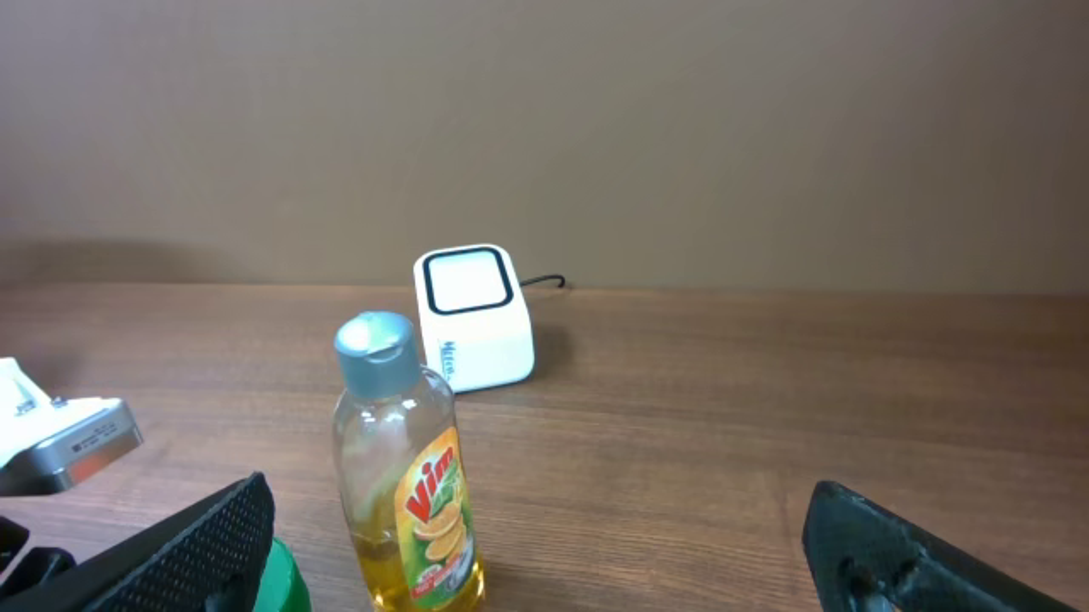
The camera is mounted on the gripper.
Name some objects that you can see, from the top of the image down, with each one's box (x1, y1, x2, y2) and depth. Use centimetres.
white electronic device: [413, 245, 534, 393]; 45.4 cm
dish soap bottle: [334, 311, 485, 612]; 23.3 cm

